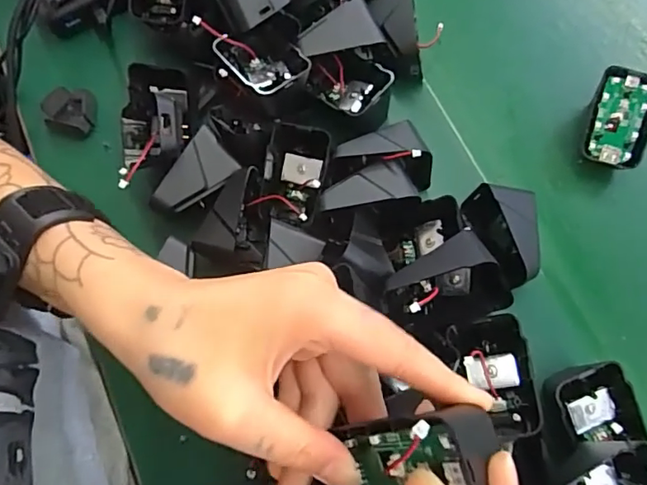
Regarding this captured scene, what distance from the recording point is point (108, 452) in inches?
14.44

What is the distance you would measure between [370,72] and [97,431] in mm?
318

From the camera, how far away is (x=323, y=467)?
0.21 meters

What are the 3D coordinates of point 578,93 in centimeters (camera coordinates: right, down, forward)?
(19.9, -11.6, 40.3)

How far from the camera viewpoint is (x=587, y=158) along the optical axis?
0.38 meters

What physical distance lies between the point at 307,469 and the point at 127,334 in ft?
0.29

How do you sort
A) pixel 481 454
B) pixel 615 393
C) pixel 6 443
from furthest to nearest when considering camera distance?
pixel 615 393 > pixel 6 443 > pixel 481 454

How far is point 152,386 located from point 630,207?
34.9 centimetres

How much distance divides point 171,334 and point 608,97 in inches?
13.65

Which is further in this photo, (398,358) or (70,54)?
(70,54)

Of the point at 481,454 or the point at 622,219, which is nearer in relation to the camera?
the point at 481,454

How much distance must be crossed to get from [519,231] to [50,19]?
397 mm

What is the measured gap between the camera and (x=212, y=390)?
0.644 ft

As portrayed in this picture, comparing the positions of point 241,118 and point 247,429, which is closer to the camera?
point 247,429

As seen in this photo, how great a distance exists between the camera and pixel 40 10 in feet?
1.42

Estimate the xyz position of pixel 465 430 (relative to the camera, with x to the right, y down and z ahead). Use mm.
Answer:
(53, 70, 194)

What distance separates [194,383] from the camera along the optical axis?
0.647 feet

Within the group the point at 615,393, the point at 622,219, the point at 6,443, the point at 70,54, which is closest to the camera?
the point at 6,443

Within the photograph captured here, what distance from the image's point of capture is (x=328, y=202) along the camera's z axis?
34.3 centimetres

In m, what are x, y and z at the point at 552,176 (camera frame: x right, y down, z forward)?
(0.173, -0.050, 0.392)

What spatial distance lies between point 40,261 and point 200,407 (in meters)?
0.12

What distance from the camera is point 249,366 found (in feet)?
0.65

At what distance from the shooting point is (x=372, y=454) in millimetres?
211
